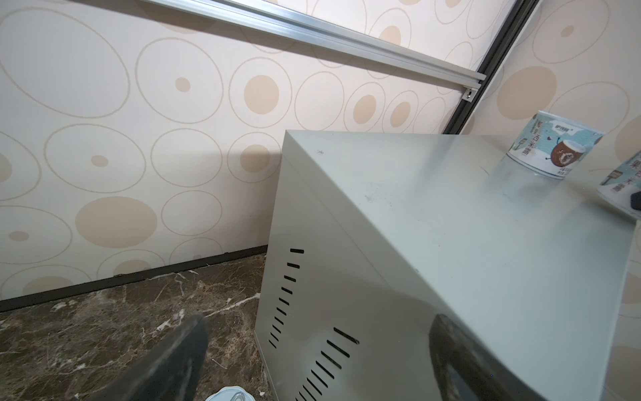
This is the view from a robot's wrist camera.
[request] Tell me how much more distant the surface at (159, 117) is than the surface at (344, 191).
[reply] 18.4 cm
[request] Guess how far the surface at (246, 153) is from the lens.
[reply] 41.9 cm
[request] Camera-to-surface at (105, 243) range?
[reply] 38.9 cm
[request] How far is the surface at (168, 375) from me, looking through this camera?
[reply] 7.1 cm
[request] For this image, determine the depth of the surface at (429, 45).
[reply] 45.6 cm
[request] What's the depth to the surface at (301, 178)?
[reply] 18.0 cm
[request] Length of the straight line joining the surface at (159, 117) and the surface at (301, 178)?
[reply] 27.6 cm
